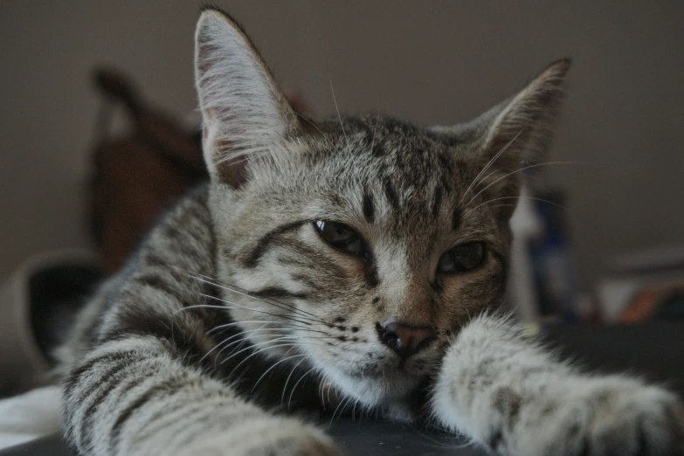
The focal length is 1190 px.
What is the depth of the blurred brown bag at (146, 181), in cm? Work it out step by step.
Opposite edges: (116, 68), (109, 272)
Real size ≈ 11.5 cm
Size in the image = √((116 − 109)² + (272 − 68)²) = 204 px
Depth = focal length × real size ÷ size in the image = 1190 × 11.5 ÷ 204 = 67.1 cm
